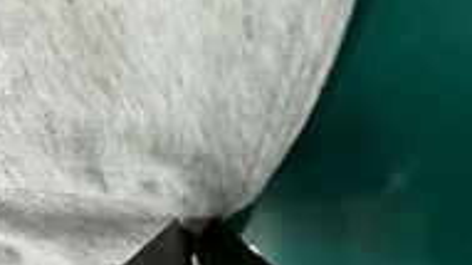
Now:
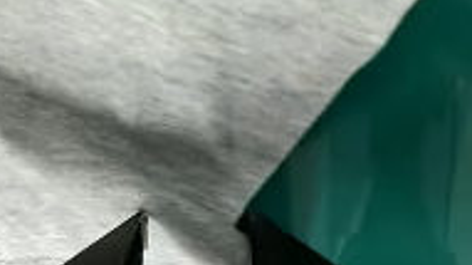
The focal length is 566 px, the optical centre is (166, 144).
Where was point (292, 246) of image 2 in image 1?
on the gripper
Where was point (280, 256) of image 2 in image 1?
on the gripper
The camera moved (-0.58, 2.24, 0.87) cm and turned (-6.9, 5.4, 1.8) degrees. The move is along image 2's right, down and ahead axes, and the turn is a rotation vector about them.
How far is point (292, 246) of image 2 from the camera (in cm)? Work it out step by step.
Match in image 1: it moves with the camera, so can't triangulate
Depth by eye ≈ 13.7 cm
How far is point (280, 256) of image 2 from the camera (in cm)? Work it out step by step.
Match in image 1: it moves with the camera, so can't triangulate
Depth by eye ≈ 13.2 cm
